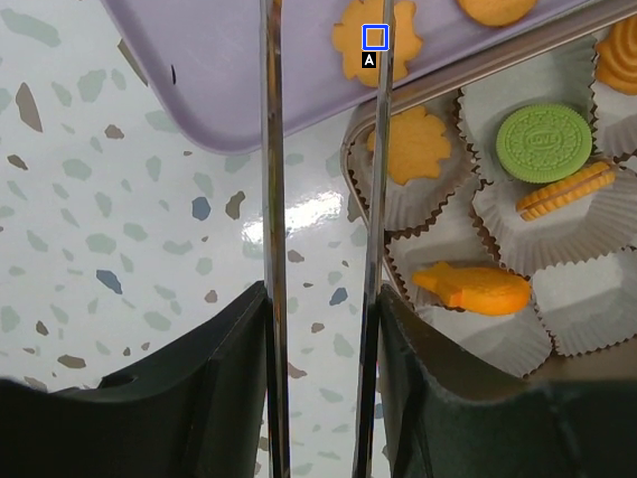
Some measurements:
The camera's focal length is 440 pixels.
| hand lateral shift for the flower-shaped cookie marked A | 2.3 centimeters to the right |
